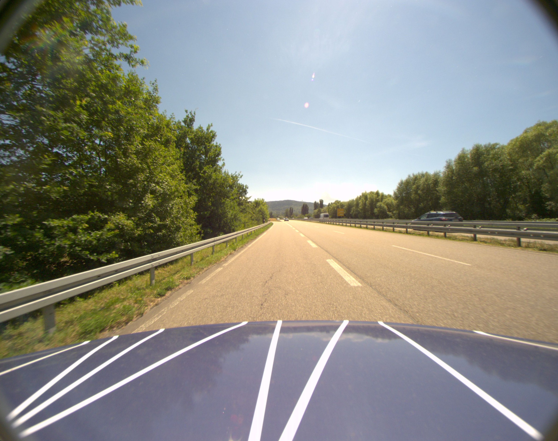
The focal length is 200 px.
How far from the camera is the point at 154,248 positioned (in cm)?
795

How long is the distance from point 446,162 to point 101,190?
44.6 metres

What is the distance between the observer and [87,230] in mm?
5300

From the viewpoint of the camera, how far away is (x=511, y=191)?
88.0ft

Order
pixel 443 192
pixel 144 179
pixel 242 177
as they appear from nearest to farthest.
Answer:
pixel 144 179 → pixel 242 177 → pixel 443 192

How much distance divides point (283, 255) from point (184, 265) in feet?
13.4

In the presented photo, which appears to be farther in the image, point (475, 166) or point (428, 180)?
point (428, 180)

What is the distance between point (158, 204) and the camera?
7256 mm

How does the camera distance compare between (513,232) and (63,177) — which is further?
(513,232)

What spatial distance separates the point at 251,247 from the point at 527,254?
12.1 meters

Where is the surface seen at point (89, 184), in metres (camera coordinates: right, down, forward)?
(-4.69, -0.93, 4.82)

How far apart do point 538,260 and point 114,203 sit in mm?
13853

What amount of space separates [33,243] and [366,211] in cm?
6616

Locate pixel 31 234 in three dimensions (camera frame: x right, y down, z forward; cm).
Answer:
(-661, 31, 521)

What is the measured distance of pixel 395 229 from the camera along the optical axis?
2005 cm

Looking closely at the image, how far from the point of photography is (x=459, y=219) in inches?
566

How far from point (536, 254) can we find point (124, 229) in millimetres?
14274

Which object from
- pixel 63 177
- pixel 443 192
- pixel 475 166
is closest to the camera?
pixel 63 177

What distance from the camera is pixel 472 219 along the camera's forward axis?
44.7 ft

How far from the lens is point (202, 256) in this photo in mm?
9065

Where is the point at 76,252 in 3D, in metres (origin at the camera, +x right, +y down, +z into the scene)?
(-4.74, 0.68, 4.56)

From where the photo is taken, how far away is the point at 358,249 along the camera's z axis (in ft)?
32.4

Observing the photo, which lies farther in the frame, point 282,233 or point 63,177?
point 282,233
